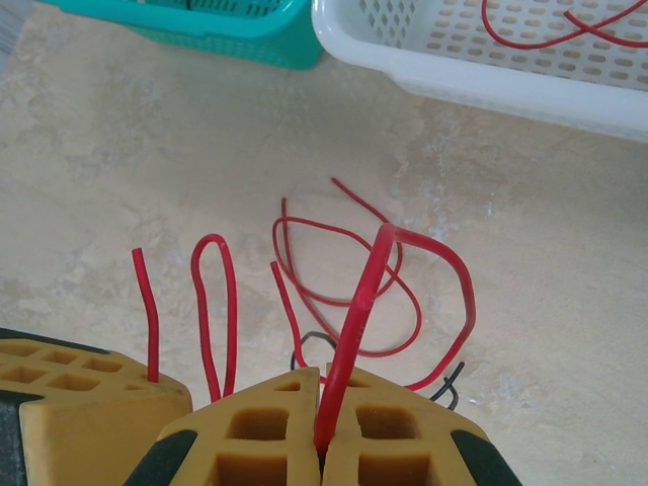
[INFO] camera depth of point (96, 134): 40.9 centimetres.
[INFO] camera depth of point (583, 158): 27.0 centimetres.
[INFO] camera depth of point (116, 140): 40.0 centimetres.
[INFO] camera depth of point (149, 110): 39.3 centimetres.
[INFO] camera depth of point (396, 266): 29.5 centimetres.
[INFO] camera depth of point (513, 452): 25.6 centimetres.
